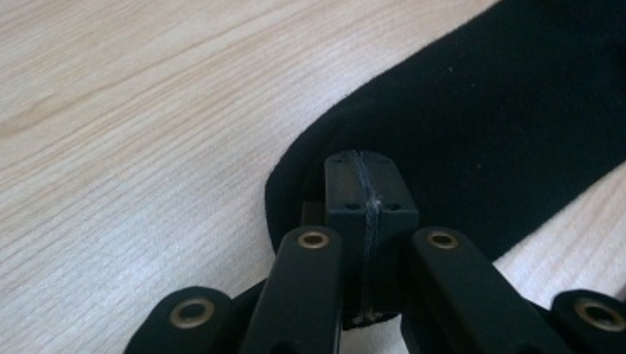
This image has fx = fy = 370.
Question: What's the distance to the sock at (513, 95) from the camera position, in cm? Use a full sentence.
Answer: The depth of the sock at (513, 95) is 11.6 centimeters.

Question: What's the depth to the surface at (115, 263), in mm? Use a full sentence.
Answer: From the lens, the surface at (115, 263) is about 103 millimeters away.

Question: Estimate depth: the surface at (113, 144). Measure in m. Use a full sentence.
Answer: The surface at (113, 144) is at a depth of 0.117 meters.

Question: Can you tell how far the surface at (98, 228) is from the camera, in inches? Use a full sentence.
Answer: Looking through the camera, the surface at (98, 228) is about 4.2 inches away.

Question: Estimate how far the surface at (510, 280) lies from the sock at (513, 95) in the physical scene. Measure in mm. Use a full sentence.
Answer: The vector from the sock at (513, 95) to the surface at (510, 280) has a length of 58 millimeters.

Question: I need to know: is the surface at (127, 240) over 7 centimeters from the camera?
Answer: yep

